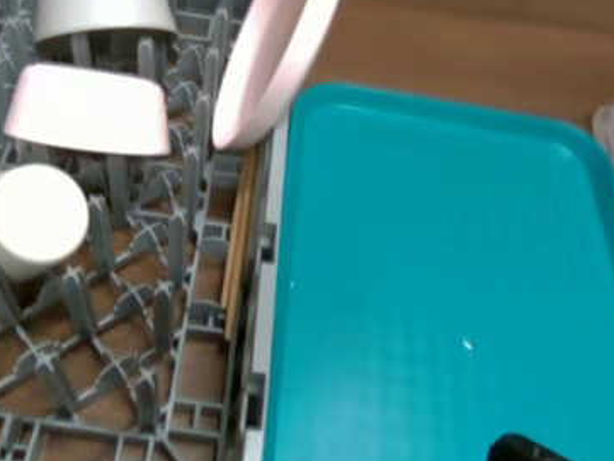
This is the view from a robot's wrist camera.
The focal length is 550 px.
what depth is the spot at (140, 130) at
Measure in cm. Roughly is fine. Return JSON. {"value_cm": 35}
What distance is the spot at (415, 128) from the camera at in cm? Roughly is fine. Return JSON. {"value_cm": 55}
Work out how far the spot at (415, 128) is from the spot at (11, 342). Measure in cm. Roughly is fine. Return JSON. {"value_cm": 40}
